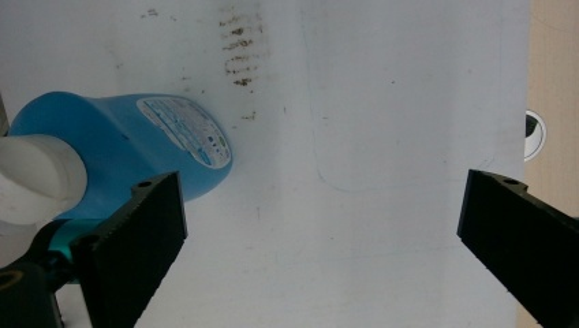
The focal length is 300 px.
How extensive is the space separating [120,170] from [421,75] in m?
0.260

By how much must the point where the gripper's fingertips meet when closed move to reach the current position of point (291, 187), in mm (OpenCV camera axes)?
(-6, 18, 187)

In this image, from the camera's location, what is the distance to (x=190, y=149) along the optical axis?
0.204 meters

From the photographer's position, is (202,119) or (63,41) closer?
(202,119)

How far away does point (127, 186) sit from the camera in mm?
137

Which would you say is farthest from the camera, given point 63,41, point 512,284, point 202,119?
point 63,41

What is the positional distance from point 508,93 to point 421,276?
0.657ft

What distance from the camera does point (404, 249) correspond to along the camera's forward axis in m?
0.307

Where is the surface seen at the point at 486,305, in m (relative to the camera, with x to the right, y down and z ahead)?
(0.212, 0.152, 0.316)

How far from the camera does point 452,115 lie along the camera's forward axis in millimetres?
283

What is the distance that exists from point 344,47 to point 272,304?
27.4 cm

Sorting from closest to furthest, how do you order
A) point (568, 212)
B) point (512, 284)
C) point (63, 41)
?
1. point (512, 284)
2. point (63, 41)
3. point (568, 212)

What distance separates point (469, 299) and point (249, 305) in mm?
237

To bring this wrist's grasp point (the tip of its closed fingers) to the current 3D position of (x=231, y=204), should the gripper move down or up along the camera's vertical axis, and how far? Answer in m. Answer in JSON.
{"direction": "down", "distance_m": 0.035}

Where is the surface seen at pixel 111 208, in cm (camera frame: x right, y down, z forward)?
(-8.0, 2.0, 13.3)

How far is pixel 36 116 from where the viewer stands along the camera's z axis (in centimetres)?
12.9

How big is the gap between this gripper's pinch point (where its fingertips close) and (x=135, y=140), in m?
0.092

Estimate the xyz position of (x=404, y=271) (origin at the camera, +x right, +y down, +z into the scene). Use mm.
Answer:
(122, 114, 311)

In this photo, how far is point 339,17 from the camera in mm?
269

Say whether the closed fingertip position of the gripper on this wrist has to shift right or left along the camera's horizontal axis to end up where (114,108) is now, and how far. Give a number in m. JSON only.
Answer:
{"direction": "left", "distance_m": 0.099}

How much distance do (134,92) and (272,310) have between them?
26.8 centimetres

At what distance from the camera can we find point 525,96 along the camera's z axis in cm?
27.8

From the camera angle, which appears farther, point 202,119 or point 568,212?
point 568,212

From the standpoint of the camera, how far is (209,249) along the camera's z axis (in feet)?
1.028

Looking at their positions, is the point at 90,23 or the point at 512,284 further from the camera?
the point at 90,23

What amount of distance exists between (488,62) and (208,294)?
365mm

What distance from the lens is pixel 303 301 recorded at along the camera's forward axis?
321mm
